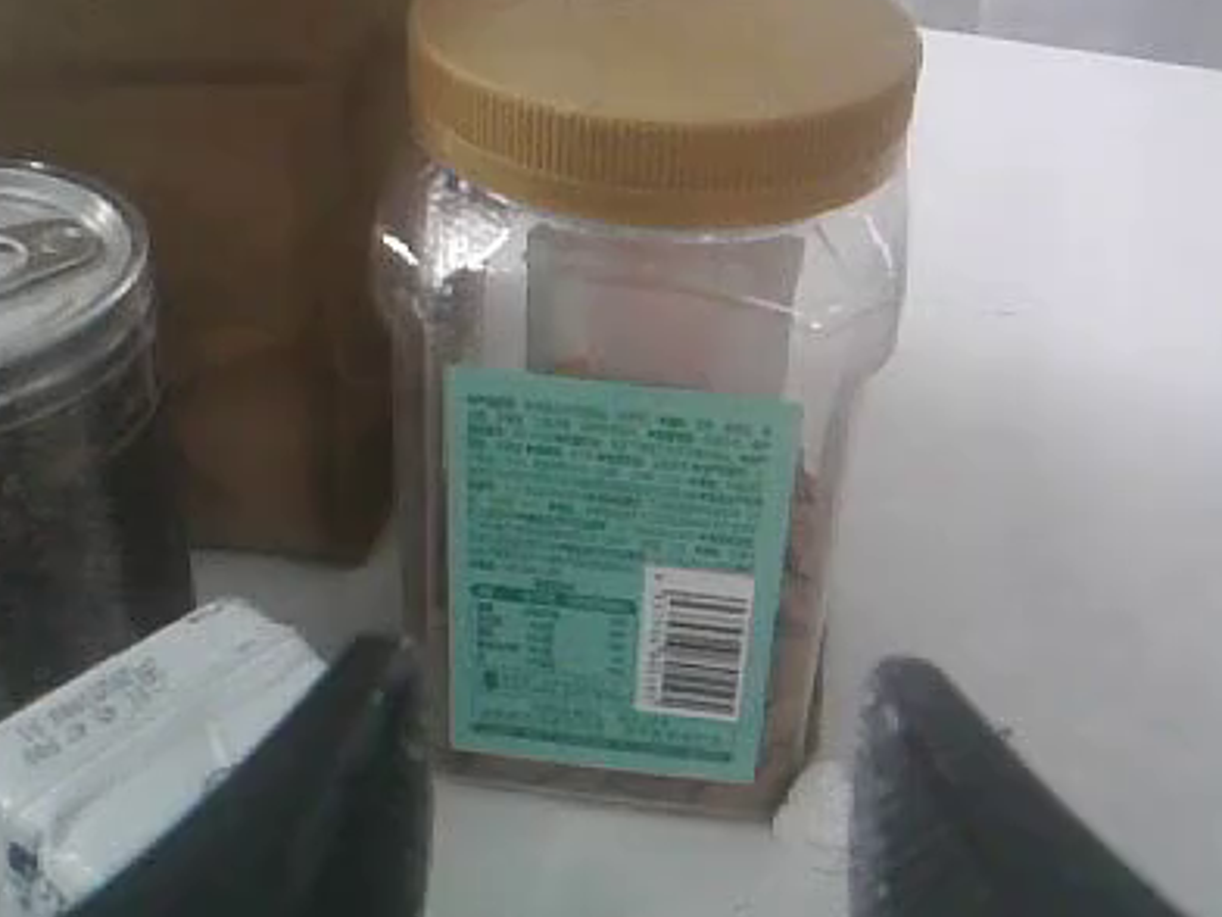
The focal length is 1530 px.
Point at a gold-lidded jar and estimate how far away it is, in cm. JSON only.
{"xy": [656, 294], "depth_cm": 25.7}
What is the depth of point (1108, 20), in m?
0.75
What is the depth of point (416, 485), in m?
0.29
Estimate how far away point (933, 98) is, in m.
0.65
